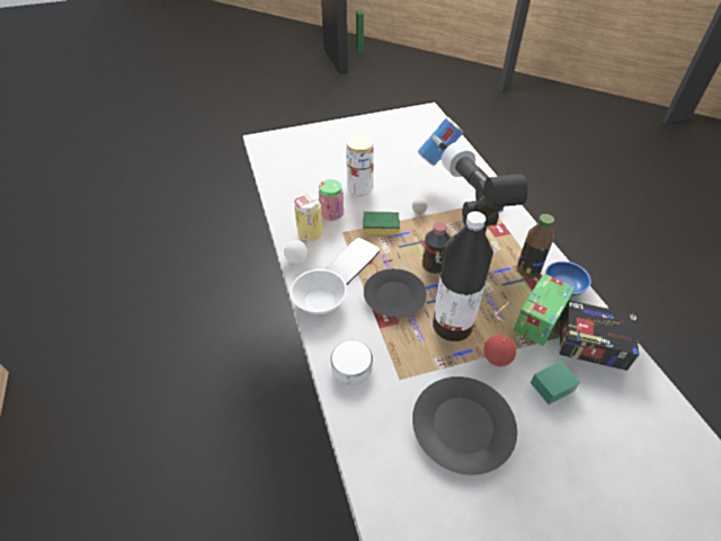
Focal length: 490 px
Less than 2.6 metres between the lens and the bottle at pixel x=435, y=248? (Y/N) Y.
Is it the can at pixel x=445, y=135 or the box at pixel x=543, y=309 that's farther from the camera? The can.
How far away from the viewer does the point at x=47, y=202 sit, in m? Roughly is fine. 2.4 metres.
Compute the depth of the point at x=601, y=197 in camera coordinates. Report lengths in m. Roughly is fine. 2.4 metres.
